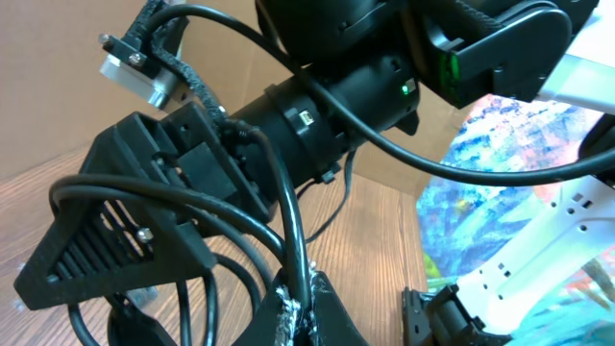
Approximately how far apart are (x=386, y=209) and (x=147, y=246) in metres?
0.777

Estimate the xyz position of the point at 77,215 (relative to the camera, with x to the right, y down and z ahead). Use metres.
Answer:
(-0.093, 0.017, 0.124)

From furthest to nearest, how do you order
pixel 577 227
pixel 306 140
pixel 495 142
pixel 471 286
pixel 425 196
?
pixel 425 196 > pixel 495 142 > pixel 471 286 > pixel 577 227 > pixel 306 140

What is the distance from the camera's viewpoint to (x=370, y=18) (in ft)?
0.494

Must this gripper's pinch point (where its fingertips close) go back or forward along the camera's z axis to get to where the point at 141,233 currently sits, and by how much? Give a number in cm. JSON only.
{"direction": "forward", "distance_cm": 2.3}

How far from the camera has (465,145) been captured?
33.94 inches

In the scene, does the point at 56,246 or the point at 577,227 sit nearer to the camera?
the point at 56,246

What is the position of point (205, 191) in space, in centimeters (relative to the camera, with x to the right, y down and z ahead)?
(-4.4, 0.8, 13.4)

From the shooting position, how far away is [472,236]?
0.985 meters

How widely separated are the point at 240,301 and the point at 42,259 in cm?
39.5

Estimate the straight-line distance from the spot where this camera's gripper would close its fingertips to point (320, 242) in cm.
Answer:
57.2

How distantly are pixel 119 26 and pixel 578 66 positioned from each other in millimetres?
788

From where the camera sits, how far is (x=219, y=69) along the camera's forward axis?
902 mm

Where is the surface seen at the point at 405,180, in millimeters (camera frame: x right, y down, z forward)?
(290, 20, 937)

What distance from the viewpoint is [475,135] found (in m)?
0.845

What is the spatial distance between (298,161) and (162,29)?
0.330 ft

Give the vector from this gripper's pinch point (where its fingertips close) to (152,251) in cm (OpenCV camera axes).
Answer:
(-6.0, -0.3, 2.5)

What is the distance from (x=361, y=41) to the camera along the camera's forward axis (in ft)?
0.538

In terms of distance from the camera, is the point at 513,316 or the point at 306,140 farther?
the point at 513,316

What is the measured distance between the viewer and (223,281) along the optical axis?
1.667ft

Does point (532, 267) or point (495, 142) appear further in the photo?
point (495, 142)

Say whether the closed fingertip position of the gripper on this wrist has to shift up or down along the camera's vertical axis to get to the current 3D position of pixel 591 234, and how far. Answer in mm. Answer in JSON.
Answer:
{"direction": "down", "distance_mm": 26}

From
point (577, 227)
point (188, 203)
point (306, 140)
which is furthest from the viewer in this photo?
point (577, 227)

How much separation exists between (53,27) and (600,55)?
0.732 meters

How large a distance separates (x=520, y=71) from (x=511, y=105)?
2.510ft

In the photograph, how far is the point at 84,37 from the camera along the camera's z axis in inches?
23.53

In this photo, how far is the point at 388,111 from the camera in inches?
6.82
